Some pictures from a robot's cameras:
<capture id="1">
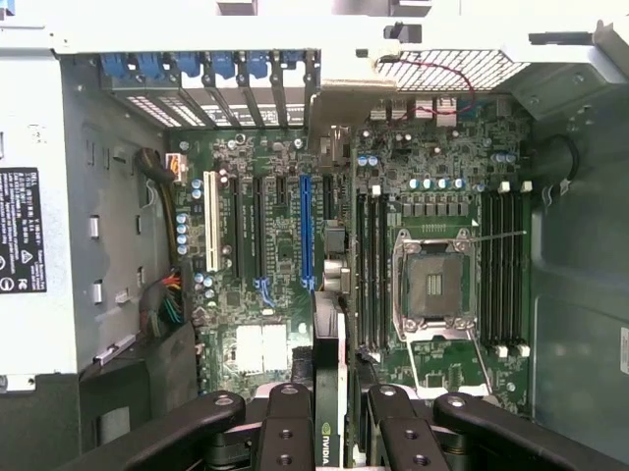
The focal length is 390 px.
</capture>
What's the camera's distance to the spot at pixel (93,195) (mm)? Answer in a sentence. From the lens, the spot at pixel (93,195) is about 225 mm away.
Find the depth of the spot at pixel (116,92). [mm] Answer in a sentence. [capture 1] The image puts the spot at pixel (116,92) at a depth of 238 mm.
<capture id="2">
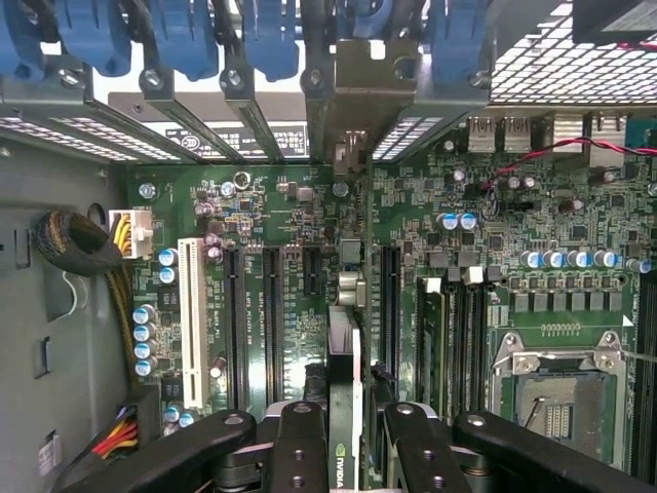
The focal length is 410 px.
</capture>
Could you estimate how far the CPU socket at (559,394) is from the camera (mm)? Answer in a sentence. From the lens, the CPU socket at (559,394) is about 223 mm away.
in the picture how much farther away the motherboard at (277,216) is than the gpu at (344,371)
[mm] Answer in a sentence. From the viewpoint, the motherboard at (277,216) is farther than the gpu at (344,371) by approximately 79 mm.
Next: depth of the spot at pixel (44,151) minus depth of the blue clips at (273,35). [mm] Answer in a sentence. With the blue clips at (273,35) set to zero depth, the spot at pixel (44,151) sits at 68 mm.
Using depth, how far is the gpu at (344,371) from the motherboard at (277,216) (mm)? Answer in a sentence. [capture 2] Taking depth into account, the gpu at (344,371) and the motherboard at (277,216) are 103 mm apart.
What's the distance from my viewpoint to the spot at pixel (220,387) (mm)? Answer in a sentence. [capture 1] The camera is separated from the spot at pixel (220,387) by 354 mm.
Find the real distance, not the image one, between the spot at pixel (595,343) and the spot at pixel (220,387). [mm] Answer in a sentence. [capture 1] The 3D distance between the spot at pixel (595,343) and the spot at pixel (220,387) comes to 307 mm.
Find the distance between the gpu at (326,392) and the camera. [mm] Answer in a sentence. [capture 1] The depth of the gpu at (326,392) is 123 mm.
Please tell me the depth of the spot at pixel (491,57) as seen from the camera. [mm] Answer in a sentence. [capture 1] The distance from the camera to the spot at pixel (491,57) comes out to 236 mm.
